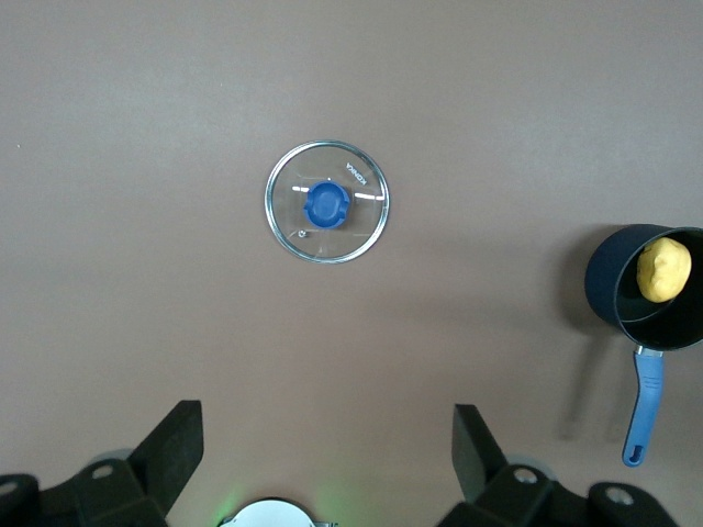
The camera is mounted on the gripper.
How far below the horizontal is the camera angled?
~79 deg
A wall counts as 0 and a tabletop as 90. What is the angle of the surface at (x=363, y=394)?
~90 deg
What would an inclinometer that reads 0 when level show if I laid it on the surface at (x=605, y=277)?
~85 deg
